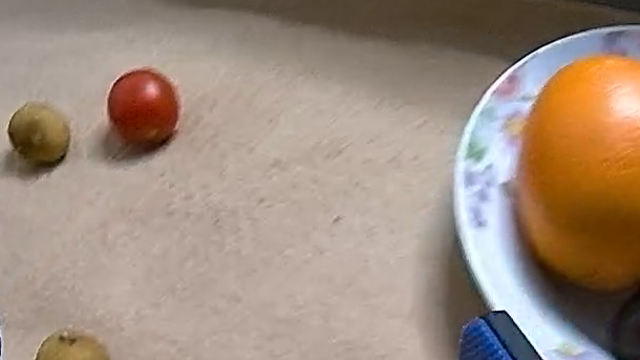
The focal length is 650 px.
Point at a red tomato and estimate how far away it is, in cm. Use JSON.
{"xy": [141, 100], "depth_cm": 27.0}
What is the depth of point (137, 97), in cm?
27.0
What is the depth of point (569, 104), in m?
0.171
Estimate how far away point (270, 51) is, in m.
0.308
